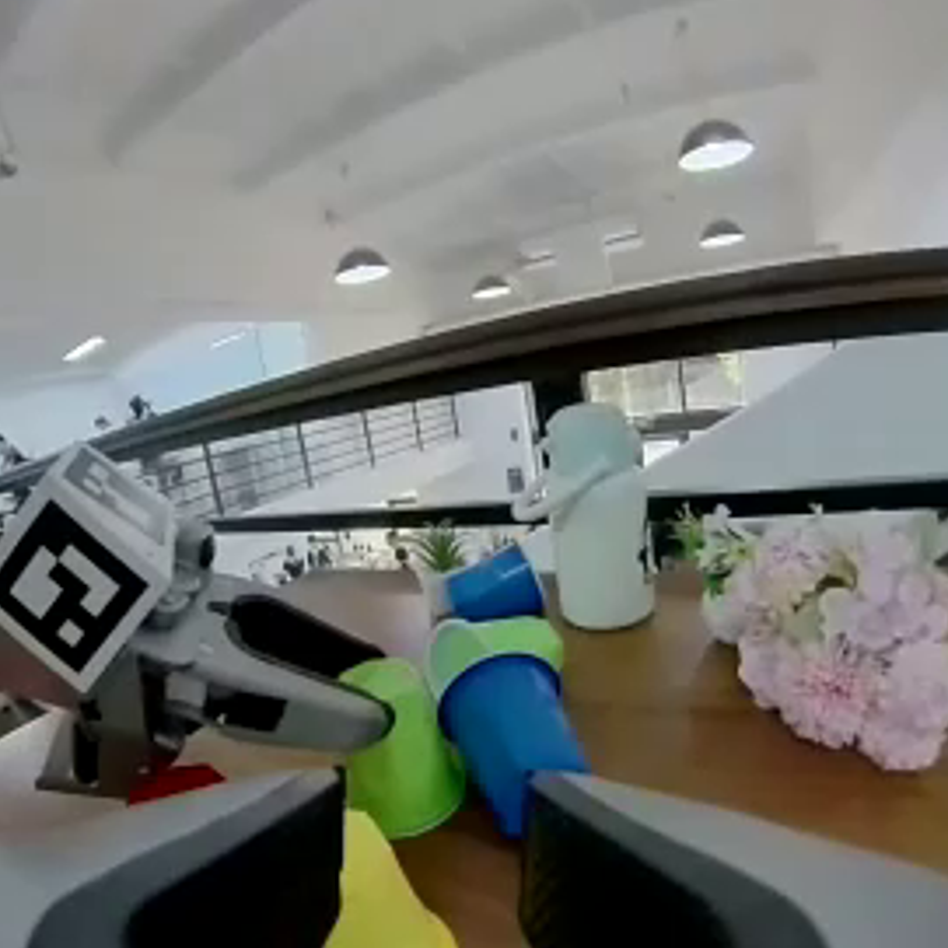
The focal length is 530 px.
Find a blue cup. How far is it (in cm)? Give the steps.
Position in the image: (501, 585)
Edge pixels: (448, 596), (537, 578)
Size in the image = √((537 − 448)² + (596 − 578)²) = 91 px
Physical size ≈ 8.1 cm
Distance = focal length × physical size ÷ size in the image = 530 × 8.1 ÷ 91 = 47.2 cm
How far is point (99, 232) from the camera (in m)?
3.719
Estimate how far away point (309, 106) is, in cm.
355.5
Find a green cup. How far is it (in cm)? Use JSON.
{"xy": [411, 785], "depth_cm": 25.5}
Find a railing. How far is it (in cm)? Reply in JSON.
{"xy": [487, 362], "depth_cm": 61.2}
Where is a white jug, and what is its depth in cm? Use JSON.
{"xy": [596, 491], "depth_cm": 39.7}
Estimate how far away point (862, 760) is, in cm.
21.7
